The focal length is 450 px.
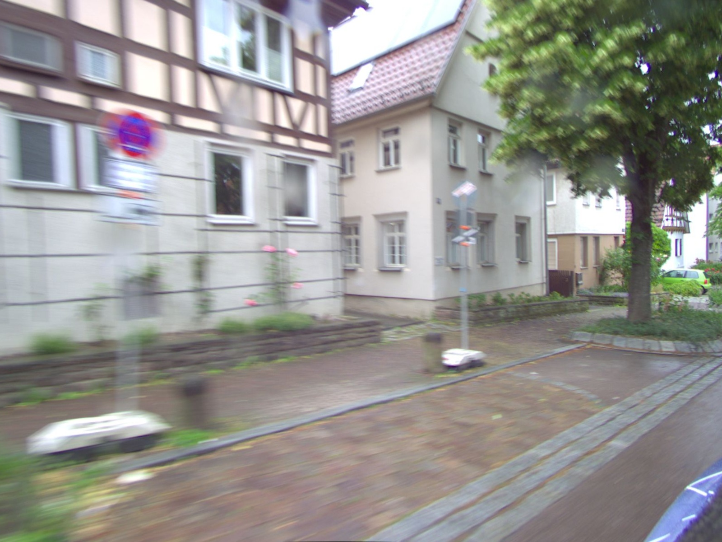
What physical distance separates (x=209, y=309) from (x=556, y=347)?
243 inches

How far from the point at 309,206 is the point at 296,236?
34.3 inches

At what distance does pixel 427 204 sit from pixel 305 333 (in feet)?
18.2

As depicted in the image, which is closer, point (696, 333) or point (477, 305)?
point (696, 333)

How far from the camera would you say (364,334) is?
8.05 metres

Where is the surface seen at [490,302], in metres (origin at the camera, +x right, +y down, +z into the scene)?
(3.77, 0.88, 13.29)

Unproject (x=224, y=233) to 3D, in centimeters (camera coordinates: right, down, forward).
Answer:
(-217, -57, 705)

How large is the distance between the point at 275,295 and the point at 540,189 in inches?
460

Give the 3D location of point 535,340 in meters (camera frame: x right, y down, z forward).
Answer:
(3.45, 1.32, 9.07)

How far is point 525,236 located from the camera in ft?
50.6

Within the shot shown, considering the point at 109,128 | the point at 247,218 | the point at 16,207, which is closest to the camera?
the point at 109,128

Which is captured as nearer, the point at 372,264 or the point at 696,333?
the point at 696,333

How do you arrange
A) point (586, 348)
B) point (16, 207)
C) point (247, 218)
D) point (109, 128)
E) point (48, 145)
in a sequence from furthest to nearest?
point (586, 348) → point (247, 218) → point (48, 145) → point (16, 207) → point (109, 128)

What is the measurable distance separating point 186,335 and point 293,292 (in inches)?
89.3

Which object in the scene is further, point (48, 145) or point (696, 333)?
point (696, 333)

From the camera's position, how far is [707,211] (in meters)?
42.9

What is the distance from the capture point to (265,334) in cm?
647

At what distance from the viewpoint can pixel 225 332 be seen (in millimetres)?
6426

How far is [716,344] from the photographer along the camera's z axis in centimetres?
846

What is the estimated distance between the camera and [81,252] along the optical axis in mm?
5552

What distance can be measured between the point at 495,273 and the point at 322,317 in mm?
7160

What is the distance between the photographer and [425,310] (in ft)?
37.7

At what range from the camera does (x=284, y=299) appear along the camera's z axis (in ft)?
25.2
